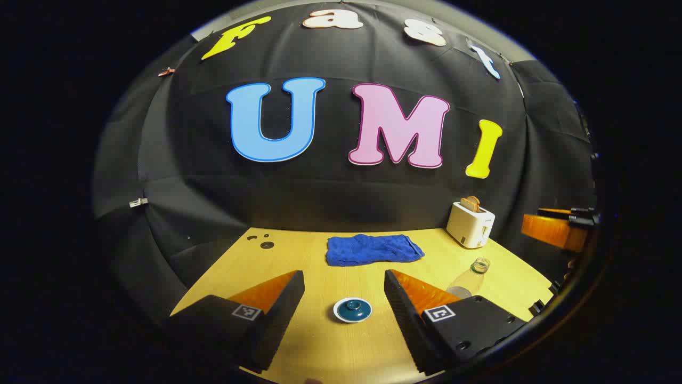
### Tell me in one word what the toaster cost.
Unknown

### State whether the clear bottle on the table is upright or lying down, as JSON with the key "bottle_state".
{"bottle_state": "upright"}

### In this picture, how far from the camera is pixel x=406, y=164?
About 22.5 inches

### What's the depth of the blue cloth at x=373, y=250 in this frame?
About 22.3 inches

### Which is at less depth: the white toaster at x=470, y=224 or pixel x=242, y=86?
Pixel x=242, y=86

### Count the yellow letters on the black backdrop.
Two yellow letters

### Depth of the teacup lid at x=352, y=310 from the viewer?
About 11.2 inches

